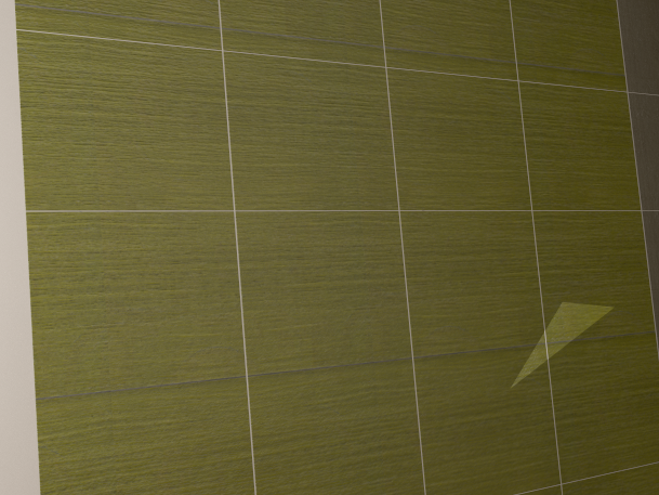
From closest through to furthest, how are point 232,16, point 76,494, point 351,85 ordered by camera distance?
point 76,494 → point 232,16 → point 351,85

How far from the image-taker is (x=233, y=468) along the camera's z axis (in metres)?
2.33

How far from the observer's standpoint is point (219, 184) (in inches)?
94.5

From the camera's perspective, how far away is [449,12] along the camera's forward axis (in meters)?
2.90

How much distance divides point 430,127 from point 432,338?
24.2 inches

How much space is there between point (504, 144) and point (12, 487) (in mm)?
1727

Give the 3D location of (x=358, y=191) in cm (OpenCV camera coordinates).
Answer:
(8, -15, 263)

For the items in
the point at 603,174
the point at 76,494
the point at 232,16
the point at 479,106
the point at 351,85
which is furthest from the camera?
the point at 603,174

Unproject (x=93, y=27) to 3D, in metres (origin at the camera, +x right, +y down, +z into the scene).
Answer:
(-0.56, -0.52, 2.27)

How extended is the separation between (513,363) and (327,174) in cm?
83

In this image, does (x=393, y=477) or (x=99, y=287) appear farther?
(x=393, y=477)

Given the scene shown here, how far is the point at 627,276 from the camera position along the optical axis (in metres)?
3.19

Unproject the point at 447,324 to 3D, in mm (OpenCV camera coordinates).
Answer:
(338, 220, 2748)

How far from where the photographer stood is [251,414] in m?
2.38

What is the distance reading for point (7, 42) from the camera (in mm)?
2152

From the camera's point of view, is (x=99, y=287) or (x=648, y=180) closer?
(x=99, y=287)

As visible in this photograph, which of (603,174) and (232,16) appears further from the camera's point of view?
(603,174)

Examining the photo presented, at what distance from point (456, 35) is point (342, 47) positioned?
1.42 ft

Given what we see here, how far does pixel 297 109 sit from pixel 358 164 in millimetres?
234

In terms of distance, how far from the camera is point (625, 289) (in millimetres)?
3182

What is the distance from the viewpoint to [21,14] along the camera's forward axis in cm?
218

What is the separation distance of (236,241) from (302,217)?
0.21m

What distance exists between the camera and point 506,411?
2.83 meters
